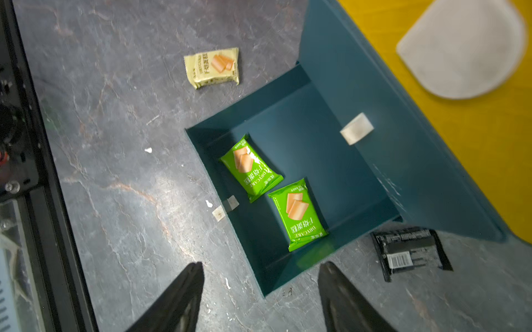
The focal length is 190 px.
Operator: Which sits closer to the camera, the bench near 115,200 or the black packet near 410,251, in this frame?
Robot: The black packet
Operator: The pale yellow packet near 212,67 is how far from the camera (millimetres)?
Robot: 270 millimetres
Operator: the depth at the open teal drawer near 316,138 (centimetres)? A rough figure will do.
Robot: 26 centimetres
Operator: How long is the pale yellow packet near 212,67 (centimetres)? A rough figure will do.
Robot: 8 centimetres
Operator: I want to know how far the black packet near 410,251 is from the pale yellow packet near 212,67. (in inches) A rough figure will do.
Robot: 13 inches
